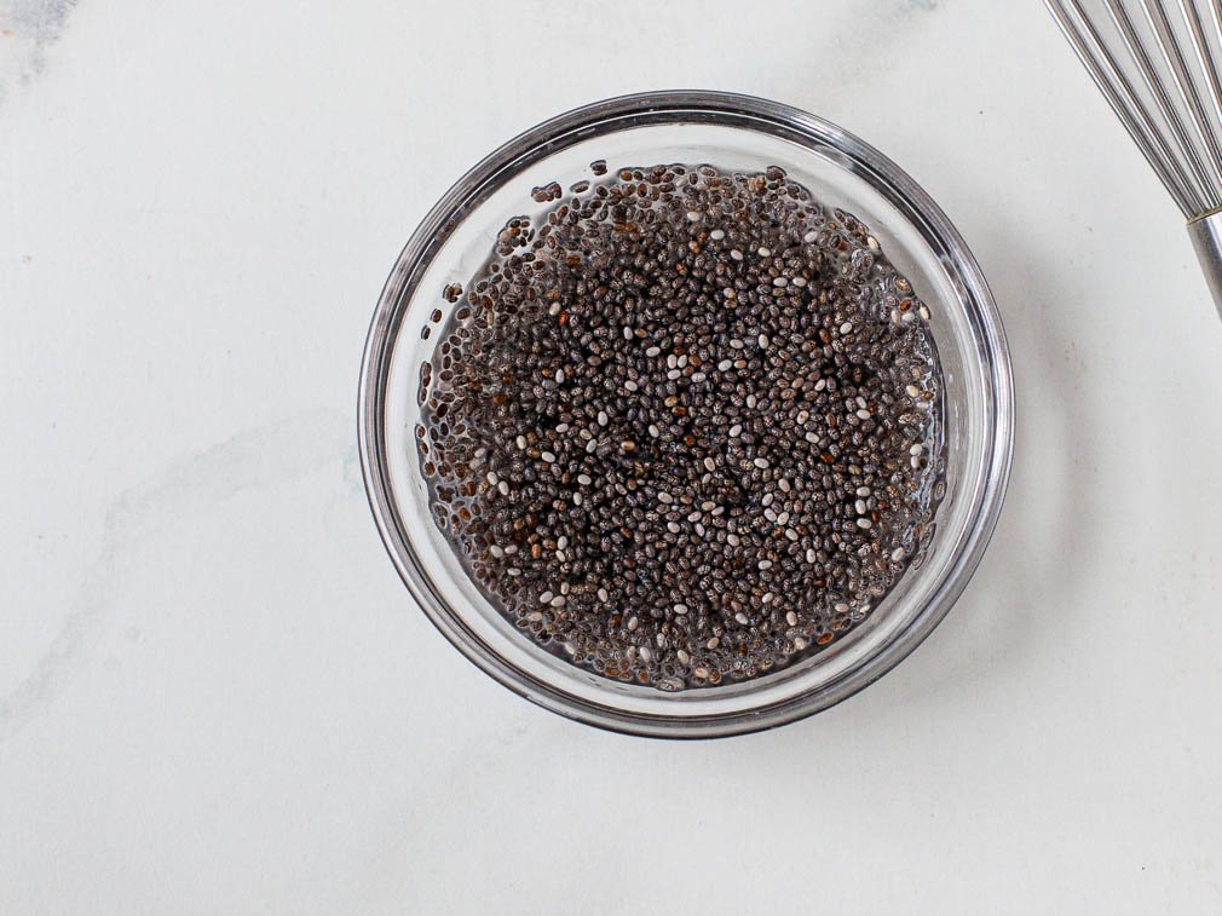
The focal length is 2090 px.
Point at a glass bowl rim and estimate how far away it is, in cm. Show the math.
Position in the image: (762, 127)
Edge pixels: (606, 101), (776, 721)
Span in the image = √((776 - 606)² + (721 - 101)²) = 643 px
Actual span ≈ 8.8 cm
Distance = focal length · actual span / span in the image = 2090 · 8.8 / 643 = 28.6 cm
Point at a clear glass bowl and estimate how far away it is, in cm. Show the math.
Position in the image: (732, 150)
Edge pixels: (359, 392), (1013, 405)
Span in the image = √((1013 - 359)² + (405 - 392)²) = 654 px
Actual span ≈ 9.1 cm
Distance = focal length · actual span / span in the image = 2090 · 9.1 / 654 = 29.1 cm
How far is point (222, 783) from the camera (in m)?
0.296
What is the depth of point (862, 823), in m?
0.294
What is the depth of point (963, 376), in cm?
29.4
